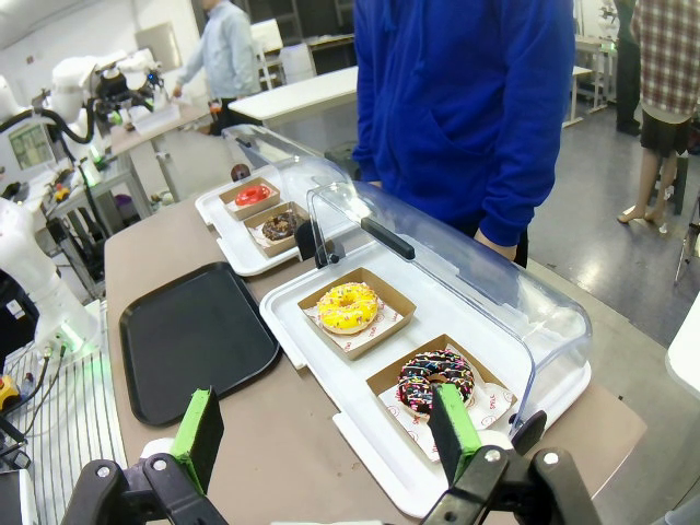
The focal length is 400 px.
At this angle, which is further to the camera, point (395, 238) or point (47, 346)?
point (47, 346)

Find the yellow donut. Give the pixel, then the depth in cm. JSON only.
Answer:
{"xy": [348, 307], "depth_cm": 59.2}

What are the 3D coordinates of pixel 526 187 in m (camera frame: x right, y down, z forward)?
(0.261, -0.123, 0.538)

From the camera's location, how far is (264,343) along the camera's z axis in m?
0.60

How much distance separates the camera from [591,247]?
197.4 centimetres

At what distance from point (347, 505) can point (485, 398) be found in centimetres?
20.3

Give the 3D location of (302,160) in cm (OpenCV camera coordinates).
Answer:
(-8.4, -19.5, 67.5)

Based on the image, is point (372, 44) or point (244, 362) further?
point (372, 44)

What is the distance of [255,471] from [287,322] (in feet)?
0.82

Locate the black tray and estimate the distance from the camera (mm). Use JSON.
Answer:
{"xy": [195, 338], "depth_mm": 642}

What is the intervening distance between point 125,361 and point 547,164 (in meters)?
0.76

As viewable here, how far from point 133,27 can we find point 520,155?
4.37 meters

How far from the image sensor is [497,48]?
47.2 cm

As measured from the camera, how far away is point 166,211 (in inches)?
42.61

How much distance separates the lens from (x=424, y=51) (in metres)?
0.52

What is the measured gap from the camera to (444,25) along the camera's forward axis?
478 millimetres

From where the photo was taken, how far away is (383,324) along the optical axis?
583 millimetres

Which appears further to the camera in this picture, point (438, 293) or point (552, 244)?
point (552, 244)

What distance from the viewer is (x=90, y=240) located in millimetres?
2025
